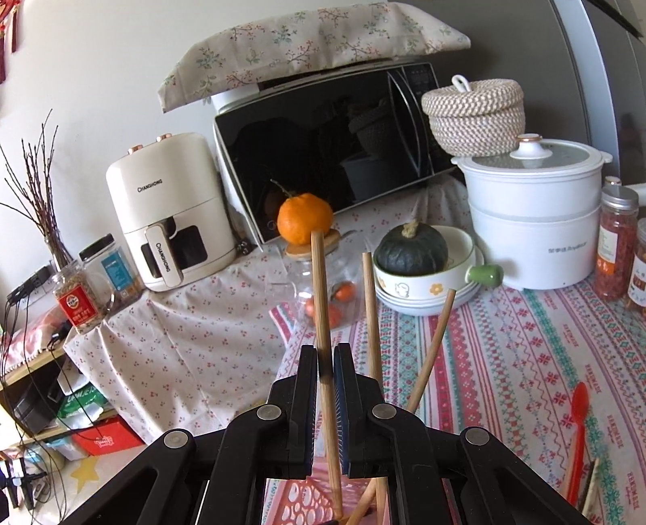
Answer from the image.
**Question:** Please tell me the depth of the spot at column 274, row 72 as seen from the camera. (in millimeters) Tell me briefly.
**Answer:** The spot at column 274, row 72 is at a depth of 407 mm.

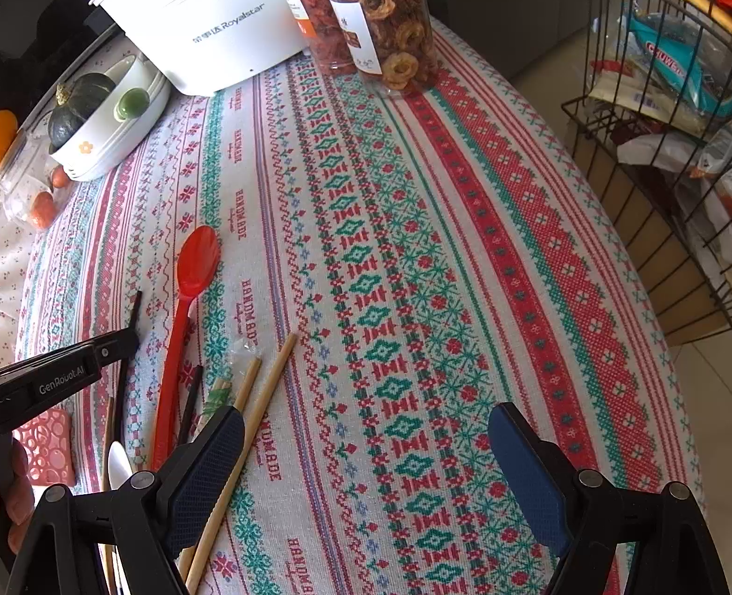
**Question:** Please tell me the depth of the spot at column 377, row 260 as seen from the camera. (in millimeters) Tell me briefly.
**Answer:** The spot at column 377, row 260 is at a depth of 177 mm.

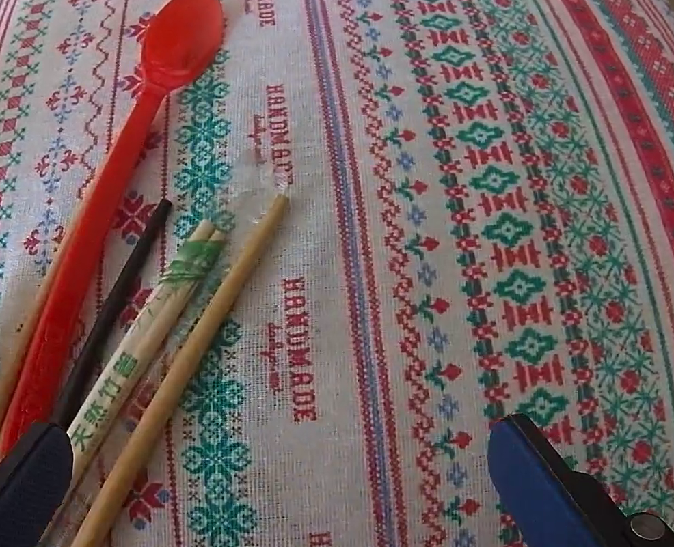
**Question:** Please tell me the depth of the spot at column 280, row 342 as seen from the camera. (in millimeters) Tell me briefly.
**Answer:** The spot at column 280, row 342 is at a depth of 140 mm.

